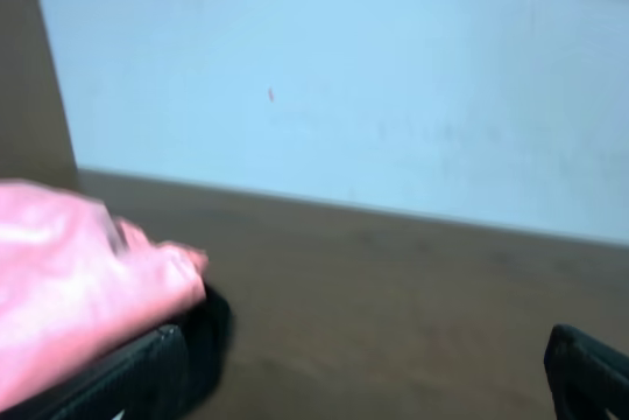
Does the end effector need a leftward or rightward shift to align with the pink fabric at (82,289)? Left, as far as I can tell.
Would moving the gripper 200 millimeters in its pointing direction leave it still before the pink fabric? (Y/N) N
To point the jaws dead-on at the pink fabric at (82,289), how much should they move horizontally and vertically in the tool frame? It's 163 millimeters left and 66 millimeters down in the gripper's frame.
